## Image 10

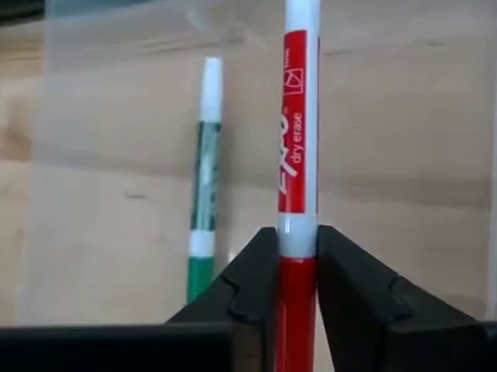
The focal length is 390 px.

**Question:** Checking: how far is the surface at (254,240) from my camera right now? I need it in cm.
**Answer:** 9.6 centimeters or so.

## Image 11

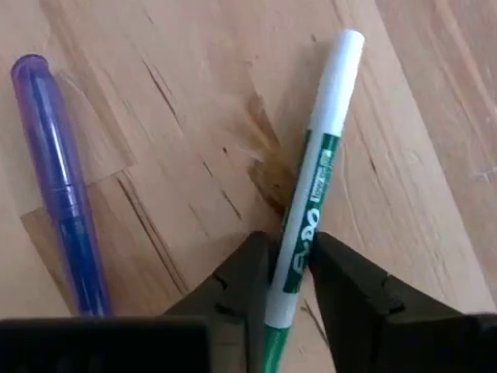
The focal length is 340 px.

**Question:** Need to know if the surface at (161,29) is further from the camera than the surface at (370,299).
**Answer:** yep

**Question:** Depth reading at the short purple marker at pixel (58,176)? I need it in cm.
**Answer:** Somewhere near 8.2 centimeters.

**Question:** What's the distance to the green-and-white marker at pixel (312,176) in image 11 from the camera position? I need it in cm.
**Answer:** Somewhere near 7.9 centimeters.

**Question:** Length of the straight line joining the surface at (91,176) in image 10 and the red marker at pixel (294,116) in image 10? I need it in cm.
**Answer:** About 16.4 centimeters, straight-line.

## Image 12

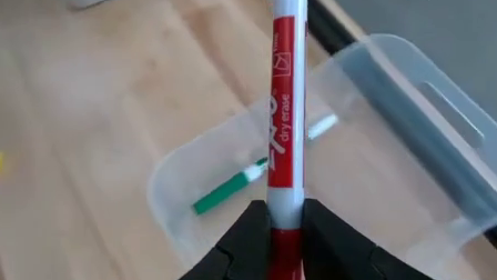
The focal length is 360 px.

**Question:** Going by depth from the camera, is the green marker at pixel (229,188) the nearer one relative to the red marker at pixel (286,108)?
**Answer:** nope

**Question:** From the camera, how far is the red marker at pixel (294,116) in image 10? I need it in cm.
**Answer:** Its depth is about 9.6 centimeters.

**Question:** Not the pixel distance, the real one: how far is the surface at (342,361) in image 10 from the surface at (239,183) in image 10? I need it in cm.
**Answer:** I get 10.6 centimeters.

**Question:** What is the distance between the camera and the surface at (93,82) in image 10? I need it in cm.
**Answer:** The camera is 22.7 centimeters from the surface at (93,82) in image 10.

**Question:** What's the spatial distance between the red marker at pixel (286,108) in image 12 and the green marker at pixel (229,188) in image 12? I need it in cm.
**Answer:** That's roughly 17.9 centimeters.

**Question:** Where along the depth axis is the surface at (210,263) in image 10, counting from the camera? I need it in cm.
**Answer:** Close to 16.9 centimeters.

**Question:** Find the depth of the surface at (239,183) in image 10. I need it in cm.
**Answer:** 17.6 centimeters from the camera.

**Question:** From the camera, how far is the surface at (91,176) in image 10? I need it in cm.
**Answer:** The camera is 22.4 centimeters from the surface at (91,176) in image 10.

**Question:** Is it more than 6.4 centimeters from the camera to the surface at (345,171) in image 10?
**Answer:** yep

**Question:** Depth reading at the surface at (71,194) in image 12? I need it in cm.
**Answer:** Its depth is about 28.6 centimeters.

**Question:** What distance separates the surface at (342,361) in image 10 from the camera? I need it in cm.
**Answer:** 8.0 centimeters or so.

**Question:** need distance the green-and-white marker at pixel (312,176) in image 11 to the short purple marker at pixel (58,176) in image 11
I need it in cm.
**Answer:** approx 6.1 centimeters

